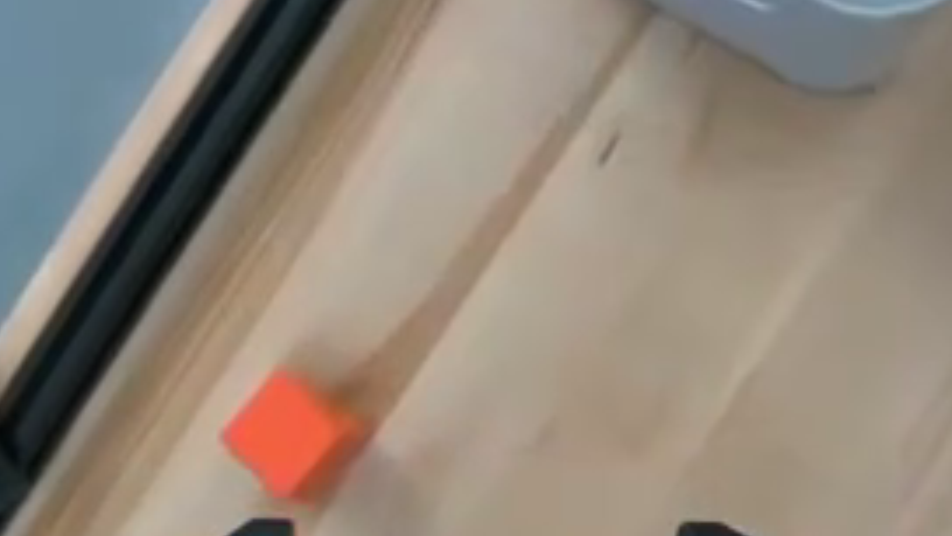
Holding the camera still, in which sideways direction must the orange cube at pixel x=292, y=436 be moved to be centred in the image?
right

Looking through the camera, how would the orange cube at pixel x=292, y=436 have to move, left/right, up/down and forward/back, to end up at the black frame rail at pixel x=166, y=229?
left by 4.7 centimetres; up by 7.0 centimetres; forward by 3.7 centimetres

Is the orange cube at pixel x=292, y=436 less than 2 centimetres in width?
nope

